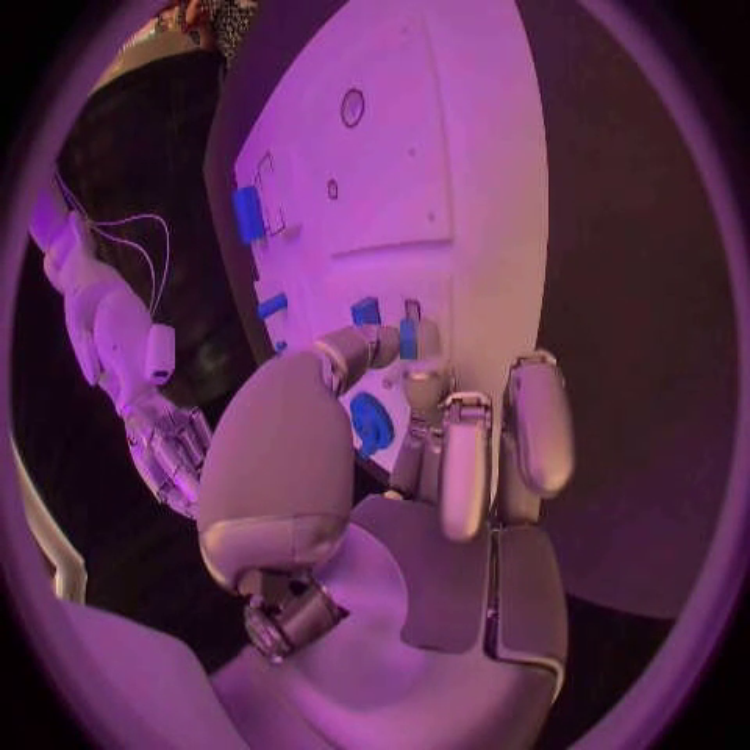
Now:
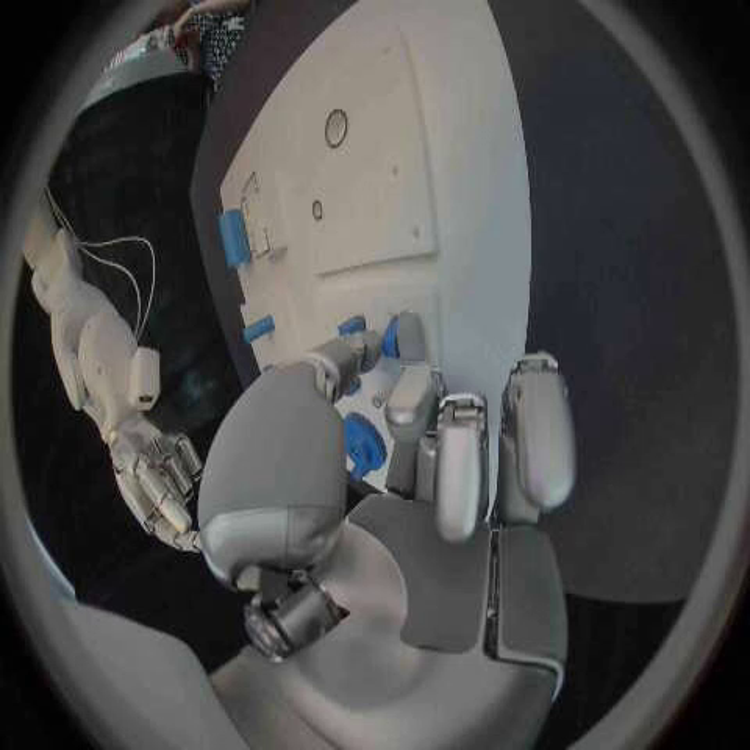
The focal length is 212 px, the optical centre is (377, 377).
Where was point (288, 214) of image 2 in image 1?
[303, 193]
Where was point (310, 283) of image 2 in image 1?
[324, 262]
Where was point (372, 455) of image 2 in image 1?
[380, 434]
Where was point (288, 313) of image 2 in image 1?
[301, 291]
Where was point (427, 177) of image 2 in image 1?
[444, 161]
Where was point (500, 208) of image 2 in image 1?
[519, 198]
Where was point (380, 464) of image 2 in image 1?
[388, 444]
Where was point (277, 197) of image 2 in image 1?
[292, 175]
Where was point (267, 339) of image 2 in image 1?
[281, 316]
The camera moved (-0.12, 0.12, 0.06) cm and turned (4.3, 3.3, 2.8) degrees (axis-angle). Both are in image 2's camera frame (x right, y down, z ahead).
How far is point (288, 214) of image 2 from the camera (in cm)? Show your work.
Same point in image 1: (303, 193)
Lens distortion: too large to triangulate
Depth by eye ~ 15.8 cm
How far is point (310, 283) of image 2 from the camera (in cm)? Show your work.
Same point in image 1: (324, 262)
Lens distortion: too large to triangulate
Depth by eye ~ 17.8 cm
